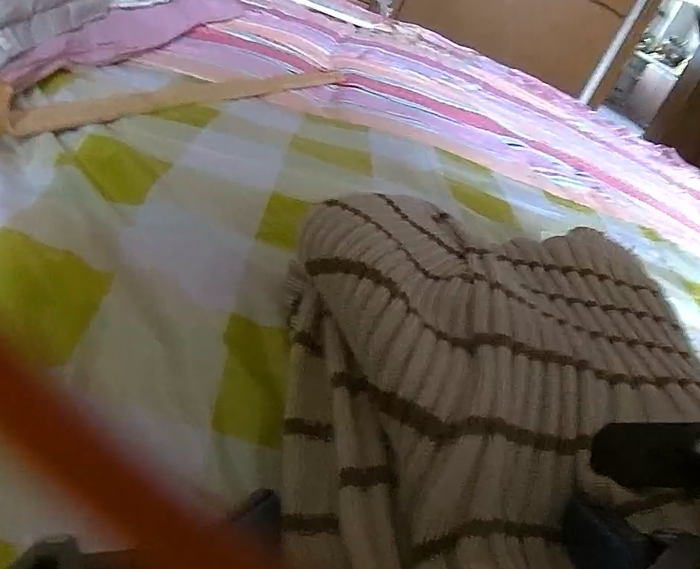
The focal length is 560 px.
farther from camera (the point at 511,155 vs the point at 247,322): the point at 511,155
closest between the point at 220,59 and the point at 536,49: the point at 220,59
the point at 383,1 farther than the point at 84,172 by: 0.97 meters
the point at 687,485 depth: 0.11 meters
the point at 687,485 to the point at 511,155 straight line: 0.48 meters
